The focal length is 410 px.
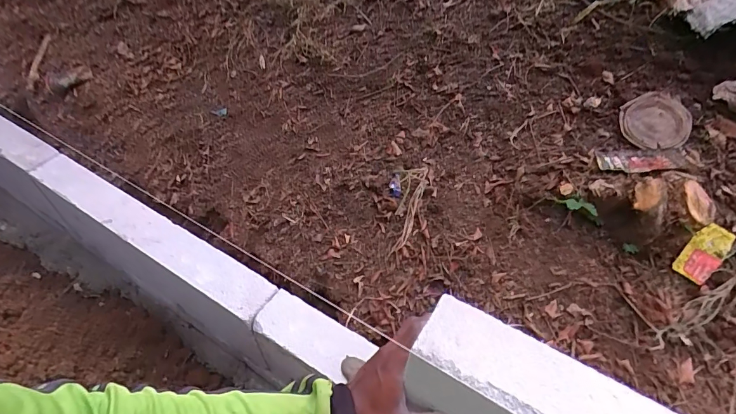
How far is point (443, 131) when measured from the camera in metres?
0.880

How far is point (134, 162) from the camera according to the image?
1041 millimetres

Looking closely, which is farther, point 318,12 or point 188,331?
point 318,12

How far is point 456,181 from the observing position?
2.710 ft

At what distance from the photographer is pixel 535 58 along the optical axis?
0.895 metres

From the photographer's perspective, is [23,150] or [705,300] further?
[23,150]

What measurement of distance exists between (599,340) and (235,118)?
0.913m

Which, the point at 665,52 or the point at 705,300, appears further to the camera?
the point at 665,52

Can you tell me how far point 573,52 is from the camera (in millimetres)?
878

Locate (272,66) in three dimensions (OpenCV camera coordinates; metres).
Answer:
(-0.265, -0.389, 1.137)

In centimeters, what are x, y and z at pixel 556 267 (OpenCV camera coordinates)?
(32.9, 10.5, 71.5)

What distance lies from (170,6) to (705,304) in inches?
61.38

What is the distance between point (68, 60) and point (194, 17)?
0.428 m

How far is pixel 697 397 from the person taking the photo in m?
0.595

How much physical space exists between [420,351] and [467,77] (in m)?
0.732

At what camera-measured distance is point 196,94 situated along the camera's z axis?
1117 mm

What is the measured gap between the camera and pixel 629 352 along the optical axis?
635 mm

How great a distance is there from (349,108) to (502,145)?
363 mm

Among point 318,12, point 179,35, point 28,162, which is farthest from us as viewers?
point 179,35

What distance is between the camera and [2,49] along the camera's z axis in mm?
1395

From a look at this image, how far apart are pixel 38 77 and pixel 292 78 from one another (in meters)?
0.851

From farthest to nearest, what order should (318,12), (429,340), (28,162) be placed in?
(318,12), (28,162), (429,340)

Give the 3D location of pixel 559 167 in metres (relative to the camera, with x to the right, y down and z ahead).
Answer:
(0.355, -0.072, 0.758)
